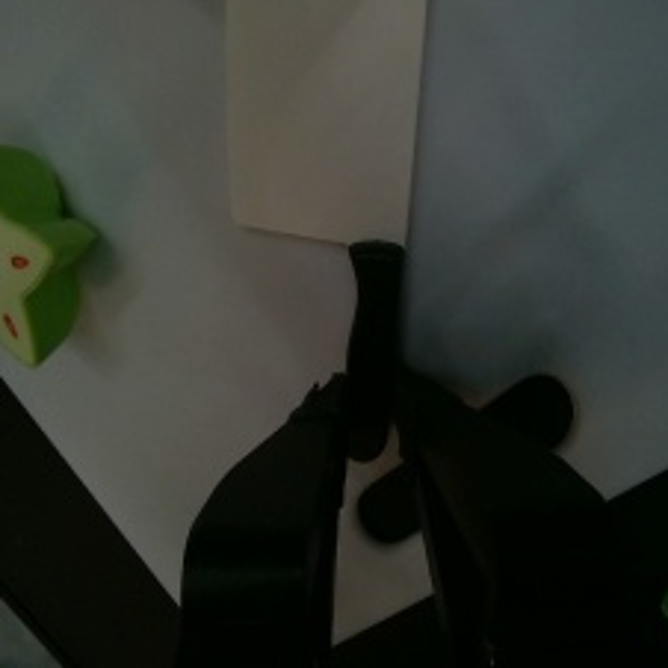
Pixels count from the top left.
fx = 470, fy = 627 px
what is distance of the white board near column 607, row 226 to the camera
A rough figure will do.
Looks like 4 in.

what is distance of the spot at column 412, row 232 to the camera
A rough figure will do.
Looks like 5 in.

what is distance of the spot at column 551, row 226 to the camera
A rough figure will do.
Looks like 4 in.

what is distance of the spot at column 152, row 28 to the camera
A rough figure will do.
Looks like 5 in.

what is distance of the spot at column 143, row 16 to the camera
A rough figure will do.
Looks like 5 in.

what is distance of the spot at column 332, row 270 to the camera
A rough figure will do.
Looks like 5 in.

